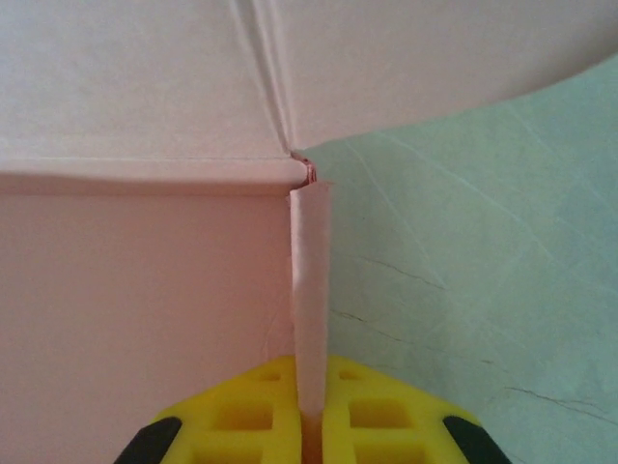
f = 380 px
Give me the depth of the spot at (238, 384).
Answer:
~8 centimetres
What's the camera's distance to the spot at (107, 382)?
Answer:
~11 centimetres
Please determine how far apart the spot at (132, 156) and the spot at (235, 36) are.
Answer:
~4 centimetres
